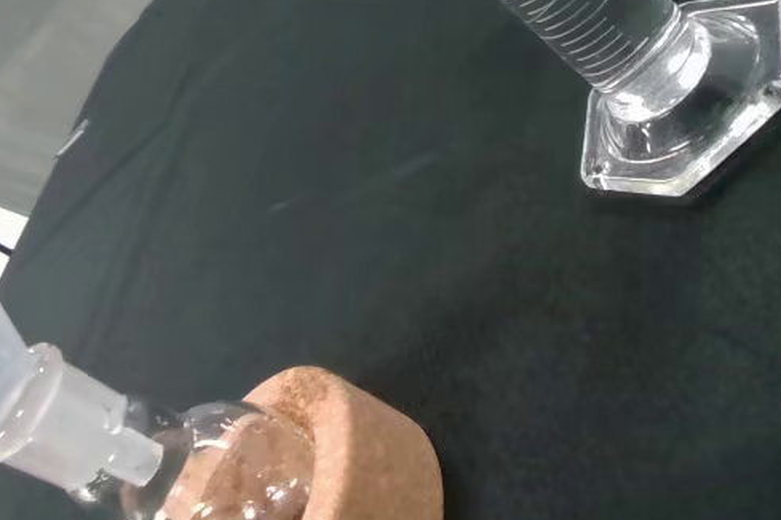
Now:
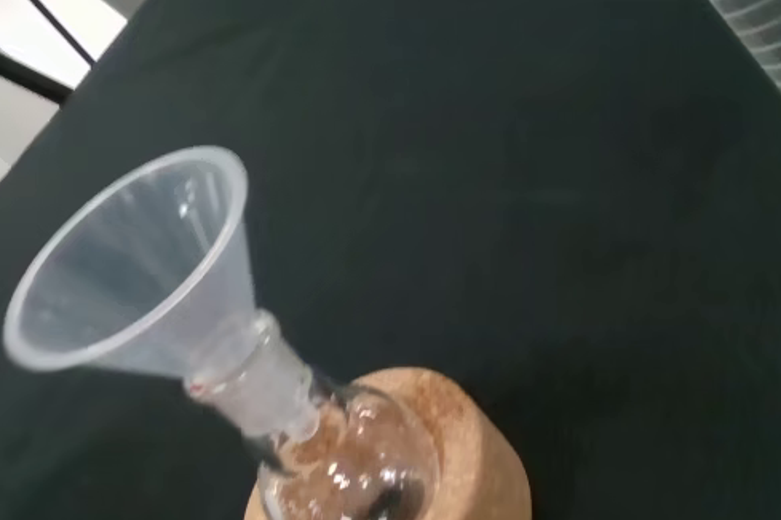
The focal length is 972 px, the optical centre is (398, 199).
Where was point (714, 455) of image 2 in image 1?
[599, 329]
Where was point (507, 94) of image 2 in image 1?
[353, 97]
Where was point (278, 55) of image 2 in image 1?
[160, 165]
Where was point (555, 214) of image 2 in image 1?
[412, 179]
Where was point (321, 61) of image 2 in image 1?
[196, 152]
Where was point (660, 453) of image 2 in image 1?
[549, 354]
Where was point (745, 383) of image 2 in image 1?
[611, 246]
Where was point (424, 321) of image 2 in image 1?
[315, 337]
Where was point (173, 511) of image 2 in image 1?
out of view
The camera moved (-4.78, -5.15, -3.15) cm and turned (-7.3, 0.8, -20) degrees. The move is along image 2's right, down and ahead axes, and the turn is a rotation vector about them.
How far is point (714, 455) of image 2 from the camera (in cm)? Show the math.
Match in image 1: (599, 329)
Lens distortion: small
Without the rotation = (599, 329) rotated by (7.3, -0.8, 20) degrees = (548, 264)
Shift in y = 264 - 455 = -191 px
Pixels from centre = 264 - 199 = 65 px
Depth = (focal length · move down - pixels from centre · move ahead) / shift = (972 · (-5.15) - 65 · (-3.15)) / (-191) = (-5005.8 - (-204.75)) / (-191) = -4801.05 / (-191) = 25.1 cm
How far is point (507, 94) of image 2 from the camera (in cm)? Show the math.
Match in image 1: (353, 97)
Lens distortion: small
Without the rotation = (353, 97) rotated by (7.3, -0.8, 20) degrees = (399, -40)
Shift in y = -40 - 94 = -134 px
Pixels from centre = -40 - 199 = -239 px
Depth = (focal length · move down - pixels from centre · move ahead) / shift = (972 · (-5.15) - (-239) · (-3.15)) / (-134) = (-5005.8 - 752.85) / (-134) = -5758.65 / (-134) = 43.0 cm
